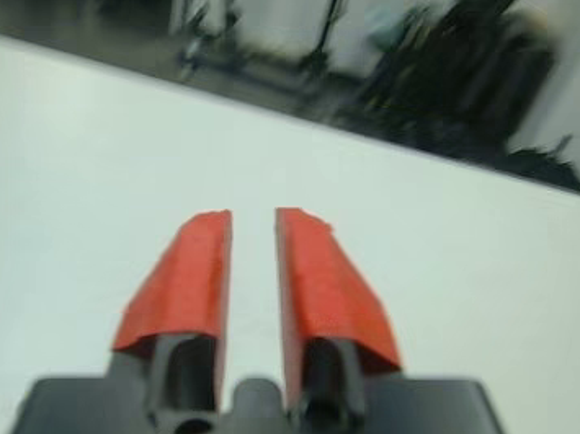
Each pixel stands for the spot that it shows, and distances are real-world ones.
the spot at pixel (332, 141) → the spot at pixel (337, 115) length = 237.9 cm
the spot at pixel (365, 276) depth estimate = 39.2 cm
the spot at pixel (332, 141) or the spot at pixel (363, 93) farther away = The spot at pixel (363, 93)
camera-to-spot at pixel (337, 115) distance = 293.9 cm
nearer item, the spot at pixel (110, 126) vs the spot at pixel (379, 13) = The spot at pixel (110, 126)
